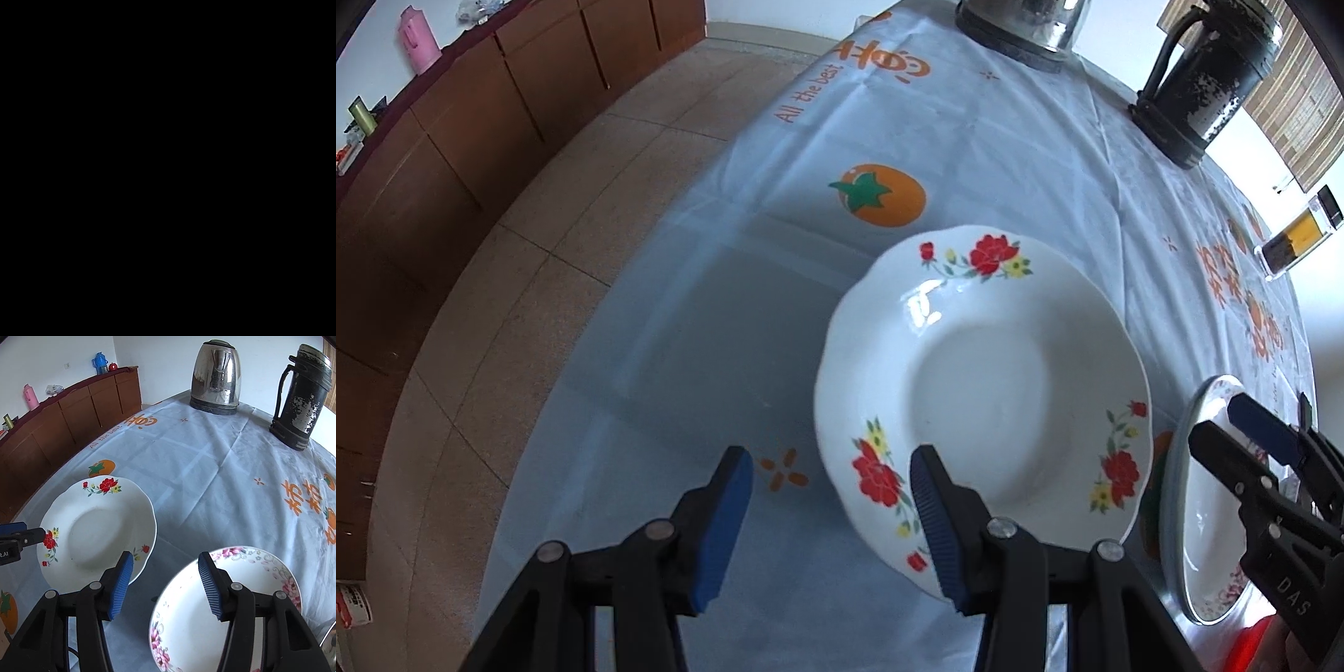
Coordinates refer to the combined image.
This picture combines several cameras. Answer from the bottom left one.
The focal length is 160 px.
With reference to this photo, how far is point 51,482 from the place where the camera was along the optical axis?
0.269 meters

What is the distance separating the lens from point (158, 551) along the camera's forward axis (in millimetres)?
191

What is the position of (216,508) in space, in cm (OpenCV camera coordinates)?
(7.1, 0.6, 22.5)

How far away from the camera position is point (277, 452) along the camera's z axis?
309mm

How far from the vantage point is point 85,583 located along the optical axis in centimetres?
15.4

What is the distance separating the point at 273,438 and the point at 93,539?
0.488 metres

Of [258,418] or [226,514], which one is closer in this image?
[226,514]

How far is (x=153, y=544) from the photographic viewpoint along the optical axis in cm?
16.5

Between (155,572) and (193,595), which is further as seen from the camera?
(155,572)

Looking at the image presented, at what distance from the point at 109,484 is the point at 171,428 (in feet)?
0.716

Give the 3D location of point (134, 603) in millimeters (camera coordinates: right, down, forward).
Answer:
(-39, 115, 155)

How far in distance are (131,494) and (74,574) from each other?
13.2cm

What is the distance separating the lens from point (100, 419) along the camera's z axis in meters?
1.709

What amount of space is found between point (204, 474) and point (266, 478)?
0.125 meters

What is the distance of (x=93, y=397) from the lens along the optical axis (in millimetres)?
1423

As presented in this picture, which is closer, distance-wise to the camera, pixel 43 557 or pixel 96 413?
pixel 43 557

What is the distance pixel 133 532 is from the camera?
19.3 centimetres
